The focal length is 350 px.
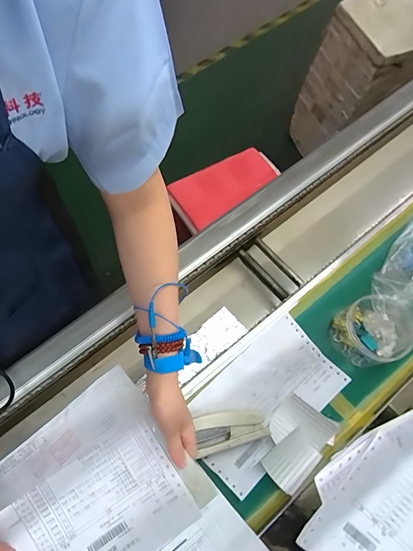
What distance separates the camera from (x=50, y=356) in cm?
45.8

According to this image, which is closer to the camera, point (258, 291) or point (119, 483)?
point (119, 483)

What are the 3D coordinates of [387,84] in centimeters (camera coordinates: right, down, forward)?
(61.5, -64.8, 146.8)

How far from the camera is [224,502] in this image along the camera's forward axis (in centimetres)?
42.2

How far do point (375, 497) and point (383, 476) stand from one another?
0.024m

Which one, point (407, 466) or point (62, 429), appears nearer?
point (407, 466)

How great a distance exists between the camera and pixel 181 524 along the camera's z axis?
1.203 feet

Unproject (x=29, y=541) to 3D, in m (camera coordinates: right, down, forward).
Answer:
(-0.204, 0.305, 0.332)

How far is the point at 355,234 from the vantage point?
0.823 meters

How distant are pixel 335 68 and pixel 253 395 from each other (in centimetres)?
140.1

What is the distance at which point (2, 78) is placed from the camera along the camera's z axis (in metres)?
0.202

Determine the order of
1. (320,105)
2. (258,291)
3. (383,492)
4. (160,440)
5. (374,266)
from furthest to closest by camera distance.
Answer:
(320,105), (258,291), (374,266), (160,440), (383,492)

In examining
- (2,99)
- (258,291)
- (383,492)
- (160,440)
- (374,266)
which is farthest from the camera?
(258,291)

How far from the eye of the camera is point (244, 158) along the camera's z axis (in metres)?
1.060

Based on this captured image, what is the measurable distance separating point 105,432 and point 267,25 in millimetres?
2312

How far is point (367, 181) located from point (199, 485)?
813mm

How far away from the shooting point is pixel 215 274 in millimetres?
715

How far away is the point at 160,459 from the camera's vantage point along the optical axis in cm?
40.0

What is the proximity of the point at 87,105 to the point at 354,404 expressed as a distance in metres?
0.504

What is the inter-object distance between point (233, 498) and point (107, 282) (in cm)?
42.1

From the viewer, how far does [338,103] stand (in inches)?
61.05

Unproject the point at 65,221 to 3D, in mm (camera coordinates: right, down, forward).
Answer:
(-189, -68, 454)
